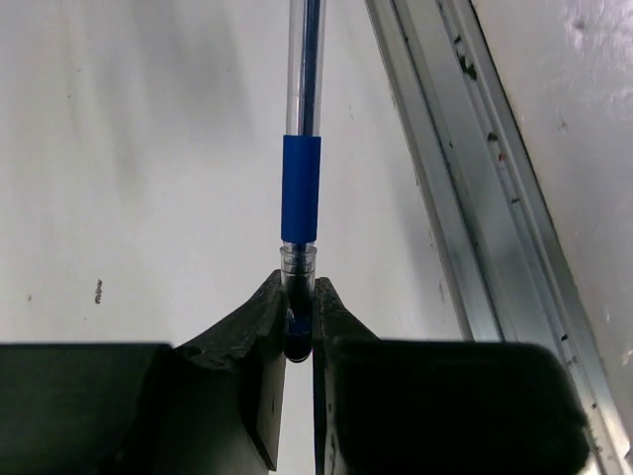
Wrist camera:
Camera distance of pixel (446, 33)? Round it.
26 centimetres
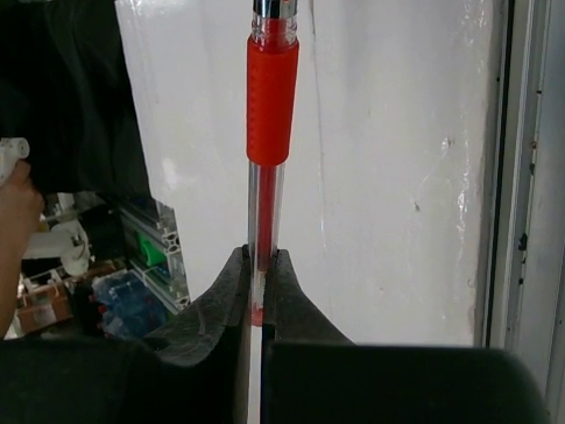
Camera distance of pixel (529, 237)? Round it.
27 centimetres
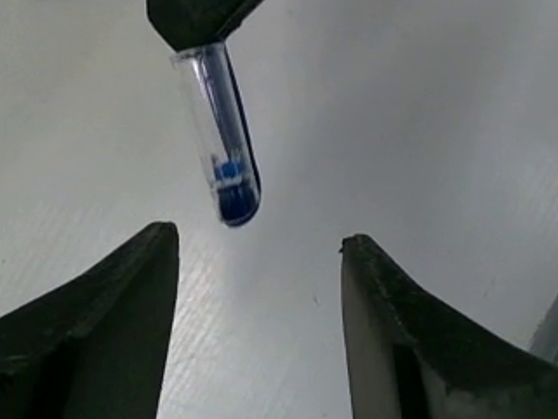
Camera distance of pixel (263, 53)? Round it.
36 centimetres
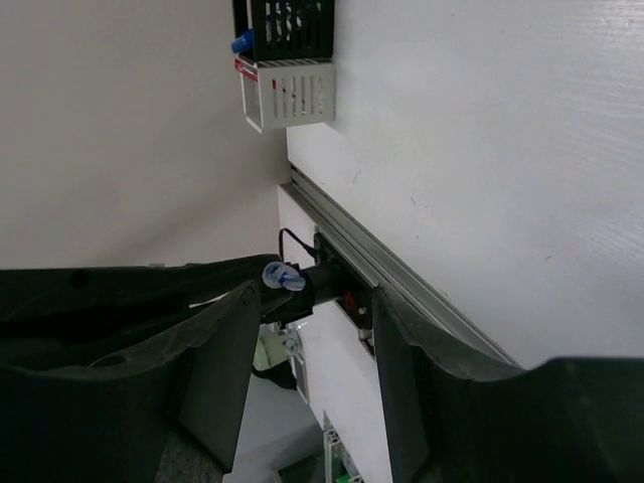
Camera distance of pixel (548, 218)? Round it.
28 centimetres
